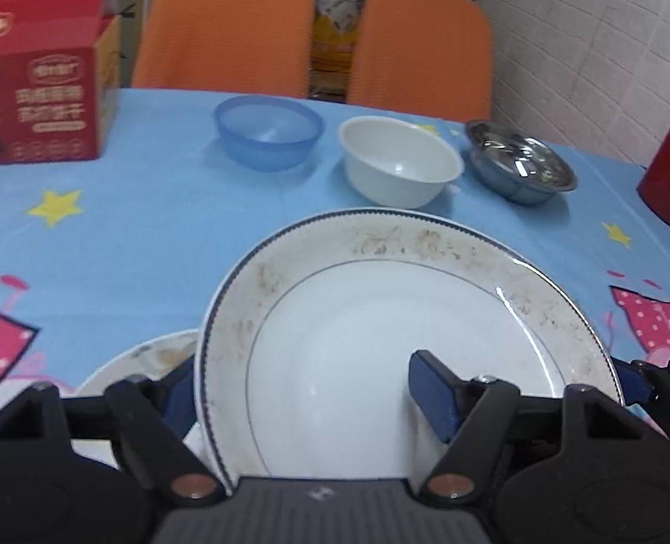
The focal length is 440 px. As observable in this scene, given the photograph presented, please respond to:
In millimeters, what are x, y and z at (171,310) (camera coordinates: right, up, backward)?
(-101, -25, -257)

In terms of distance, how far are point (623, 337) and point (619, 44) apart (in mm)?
761

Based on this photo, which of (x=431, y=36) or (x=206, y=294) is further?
(x=431, y=36)

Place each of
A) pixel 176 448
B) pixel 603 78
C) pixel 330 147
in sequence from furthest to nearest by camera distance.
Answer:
pixel 603 78, pixel 330 147, pixel 176 448

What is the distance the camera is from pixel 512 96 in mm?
1110

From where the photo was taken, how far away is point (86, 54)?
277 mm

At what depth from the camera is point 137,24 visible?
113.0 centimetres

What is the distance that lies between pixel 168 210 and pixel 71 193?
0.292 ft

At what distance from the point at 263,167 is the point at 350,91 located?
643 millimetres

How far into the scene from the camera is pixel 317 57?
1188 millimetres

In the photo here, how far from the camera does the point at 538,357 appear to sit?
0.178 m

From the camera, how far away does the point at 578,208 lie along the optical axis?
49.2 centimetres

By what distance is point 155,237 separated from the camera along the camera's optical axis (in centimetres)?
29.8

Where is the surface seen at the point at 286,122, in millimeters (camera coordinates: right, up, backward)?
(-49, 149, -419)

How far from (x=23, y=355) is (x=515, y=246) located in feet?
1.327

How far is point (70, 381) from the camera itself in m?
0.204

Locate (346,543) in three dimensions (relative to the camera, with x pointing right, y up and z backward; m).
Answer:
(0.002, -0.036, -0.050)

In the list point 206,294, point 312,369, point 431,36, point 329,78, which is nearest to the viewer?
point 312,369

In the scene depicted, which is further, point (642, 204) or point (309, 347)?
point (642, 204)

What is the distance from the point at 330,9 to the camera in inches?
43.75

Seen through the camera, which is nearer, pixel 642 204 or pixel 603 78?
pixel 642 204

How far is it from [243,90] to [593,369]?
2.811ft

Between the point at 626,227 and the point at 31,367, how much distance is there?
0.643 meters
